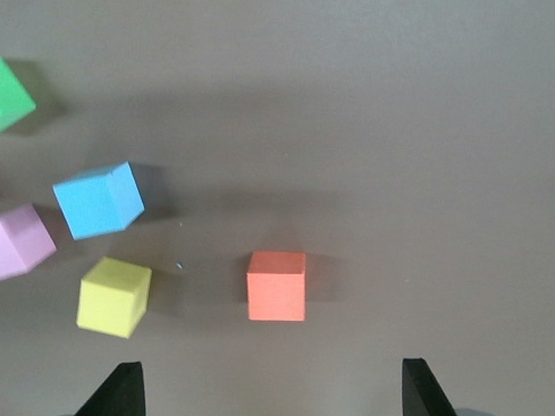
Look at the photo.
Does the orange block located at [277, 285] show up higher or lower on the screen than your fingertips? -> higher
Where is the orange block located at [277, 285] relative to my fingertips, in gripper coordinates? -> left 0.014 m, down 0.061 m, forward 0.314 m
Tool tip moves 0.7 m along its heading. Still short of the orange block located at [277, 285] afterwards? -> no
